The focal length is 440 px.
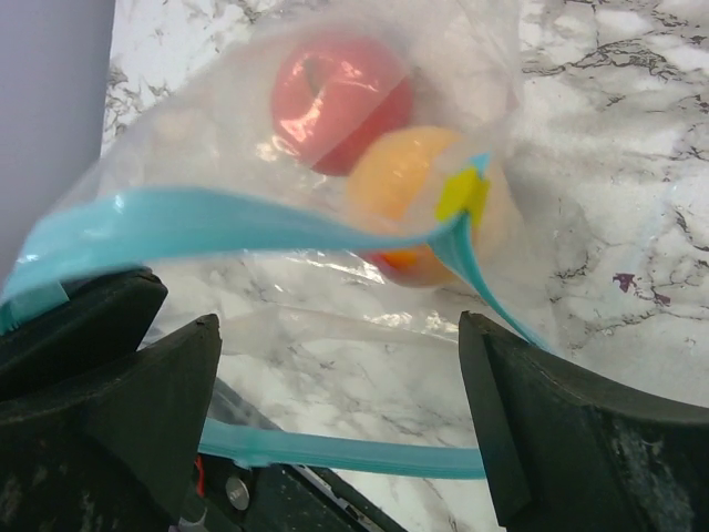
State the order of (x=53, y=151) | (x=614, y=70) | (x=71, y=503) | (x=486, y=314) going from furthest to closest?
1. (x=53, y=151)
2. (x=486, y=314)
3. (x=614, y=70)
4. (x=71, y=503)

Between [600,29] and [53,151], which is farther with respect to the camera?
[53,151]

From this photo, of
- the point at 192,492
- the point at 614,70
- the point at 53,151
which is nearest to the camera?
the point at 614,70

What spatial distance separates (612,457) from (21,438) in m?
0.08

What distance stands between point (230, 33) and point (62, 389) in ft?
1.11

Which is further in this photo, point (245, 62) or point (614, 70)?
point (245, 62)

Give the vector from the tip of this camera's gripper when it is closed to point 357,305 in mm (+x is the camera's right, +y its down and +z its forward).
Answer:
(5, 5, 150)

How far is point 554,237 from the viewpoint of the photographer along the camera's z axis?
224 mm

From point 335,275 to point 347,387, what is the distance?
0.265 ft

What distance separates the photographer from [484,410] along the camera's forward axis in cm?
12.0

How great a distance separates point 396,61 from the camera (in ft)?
0.78

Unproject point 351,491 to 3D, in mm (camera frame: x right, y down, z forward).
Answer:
(-5, 164, 318)

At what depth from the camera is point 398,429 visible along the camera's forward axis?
0.949 feet

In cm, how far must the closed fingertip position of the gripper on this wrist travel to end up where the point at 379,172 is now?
8.6

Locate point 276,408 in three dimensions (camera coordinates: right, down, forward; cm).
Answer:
(-6.7, 11.4, 35.6)

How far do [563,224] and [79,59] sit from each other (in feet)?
1.76

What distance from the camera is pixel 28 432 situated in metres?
0.06

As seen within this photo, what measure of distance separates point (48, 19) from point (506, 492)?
0.59 metres

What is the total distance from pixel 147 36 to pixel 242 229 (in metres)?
0.43

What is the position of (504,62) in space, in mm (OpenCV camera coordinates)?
(78, -110, 230)

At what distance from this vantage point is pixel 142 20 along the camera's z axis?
0.41 meters

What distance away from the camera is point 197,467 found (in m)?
0.41

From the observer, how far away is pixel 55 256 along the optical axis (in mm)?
76

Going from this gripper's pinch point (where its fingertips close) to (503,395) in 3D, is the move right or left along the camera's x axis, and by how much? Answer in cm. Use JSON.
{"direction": "right", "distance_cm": 4.1}

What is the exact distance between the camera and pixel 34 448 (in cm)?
6.3

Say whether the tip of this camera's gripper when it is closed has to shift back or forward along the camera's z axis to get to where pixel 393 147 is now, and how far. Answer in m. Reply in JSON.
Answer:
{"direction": "forward", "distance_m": 0.056}

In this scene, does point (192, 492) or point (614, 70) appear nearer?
point (614, 70)
